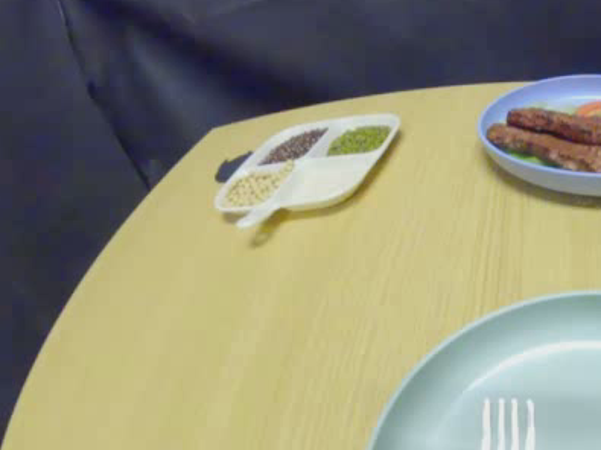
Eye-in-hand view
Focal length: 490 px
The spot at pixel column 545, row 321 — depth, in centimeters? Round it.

The estimated depth of the spot at pixel column 545, row 321 from the camera is 21 cm.

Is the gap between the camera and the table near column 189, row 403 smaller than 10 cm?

No

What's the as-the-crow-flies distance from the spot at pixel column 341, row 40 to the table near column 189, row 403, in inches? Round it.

The table near column 189, row 403 lies at a distance from the spot at pixel column 341, row 40 of about 23 in.

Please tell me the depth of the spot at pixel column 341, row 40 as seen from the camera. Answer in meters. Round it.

The estimated depth of the spot at pixel column 341, row 40 from the camera is 0.67 m.

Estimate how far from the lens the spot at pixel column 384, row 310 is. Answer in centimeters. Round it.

The range from the camera to the spot at pixel column 384, row 310 is 29 cm.

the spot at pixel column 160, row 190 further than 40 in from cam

No

